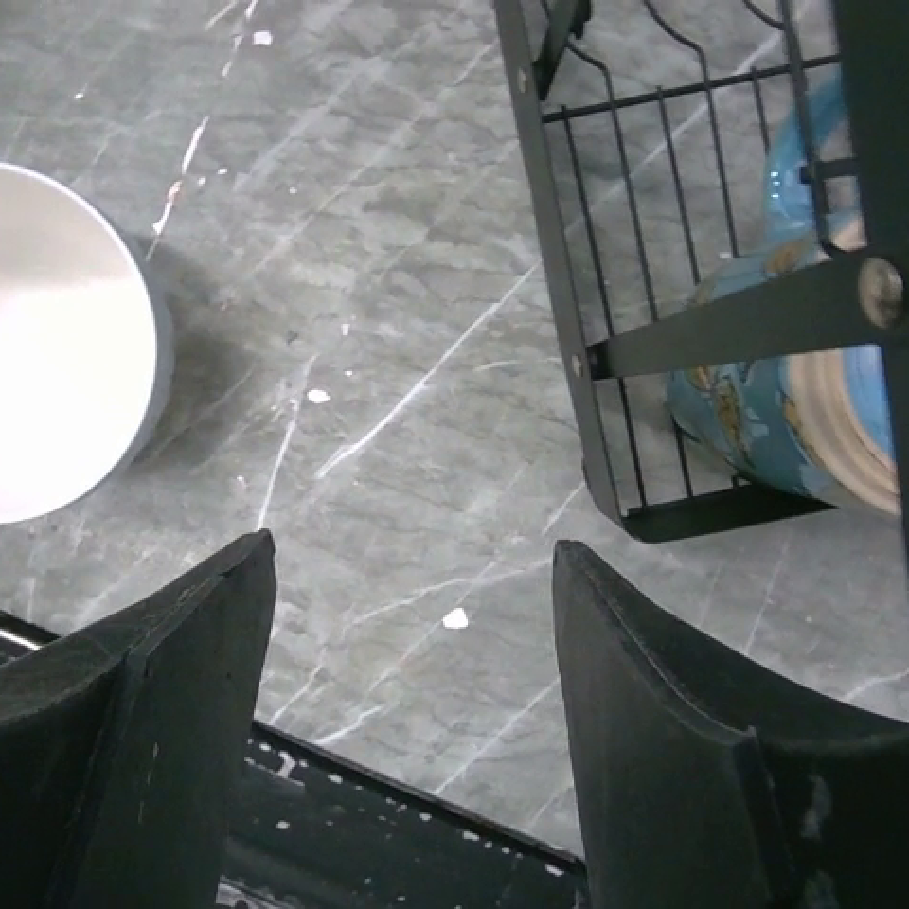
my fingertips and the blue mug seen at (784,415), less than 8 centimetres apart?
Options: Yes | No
No
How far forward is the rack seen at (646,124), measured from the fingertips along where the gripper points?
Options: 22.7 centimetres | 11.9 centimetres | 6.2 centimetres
22.7 centimetres
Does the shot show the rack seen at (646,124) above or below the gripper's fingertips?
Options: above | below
above
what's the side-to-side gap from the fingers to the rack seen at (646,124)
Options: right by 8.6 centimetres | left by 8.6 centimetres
right by 8.6 centimetres
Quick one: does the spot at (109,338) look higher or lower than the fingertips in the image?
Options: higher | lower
higher
